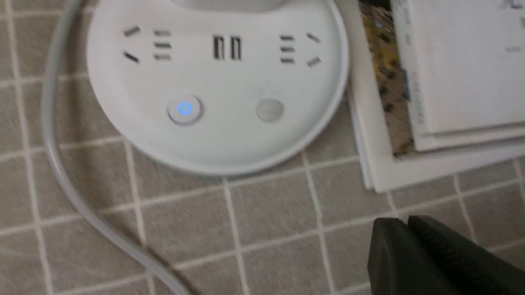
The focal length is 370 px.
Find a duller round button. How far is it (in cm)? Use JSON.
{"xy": [269, 110], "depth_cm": 18.8}
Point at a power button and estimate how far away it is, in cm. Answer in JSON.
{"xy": [184, 109], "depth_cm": 17.8}
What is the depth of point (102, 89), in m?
0.175
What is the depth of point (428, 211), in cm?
22.4
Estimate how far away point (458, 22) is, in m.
0.200
